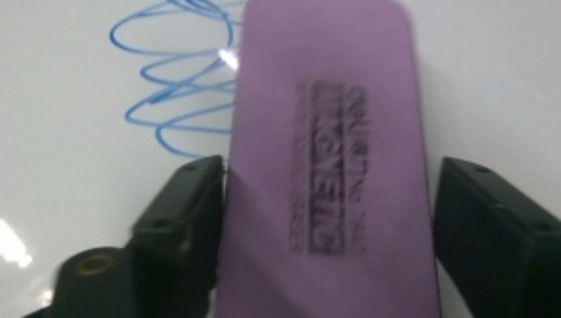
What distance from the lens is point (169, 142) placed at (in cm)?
13.9

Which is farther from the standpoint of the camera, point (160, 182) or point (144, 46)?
point (144, 46)

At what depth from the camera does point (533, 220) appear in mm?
66

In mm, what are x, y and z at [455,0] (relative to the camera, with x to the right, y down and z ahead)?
(68, -61, 158)

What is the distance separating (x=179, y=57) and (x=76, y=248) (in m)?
0.074

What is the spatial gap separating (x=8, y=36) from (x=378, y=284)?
0.163 meters

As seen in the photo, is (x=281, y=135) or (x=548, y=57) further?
(x=548, y=57)

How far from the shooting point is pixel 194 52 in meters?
0.153

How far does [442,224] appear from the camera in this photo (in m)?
0.089

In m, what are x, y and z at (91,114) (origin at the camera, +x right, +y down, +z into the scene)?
(-0.066, -0.015, 0.145)

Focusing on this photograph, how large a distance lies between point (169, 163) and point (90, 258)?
0.239 ft

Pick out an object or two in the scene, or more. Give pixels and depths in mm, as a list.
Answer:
- purple eraser (325, 195): 86 mm
- blue scribble (175, 72): 150 mm

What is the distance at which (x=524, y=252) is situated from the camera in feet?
0.209

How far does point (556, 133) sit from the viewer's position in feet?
0.444

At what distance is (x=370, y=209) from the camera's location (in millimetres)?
84

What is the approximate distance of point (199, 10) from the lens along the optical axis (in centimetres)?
16.1

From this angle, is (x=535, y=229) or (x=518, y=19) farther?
(x=518, y=19)

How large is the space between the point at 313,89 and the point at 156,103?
0.238 feet
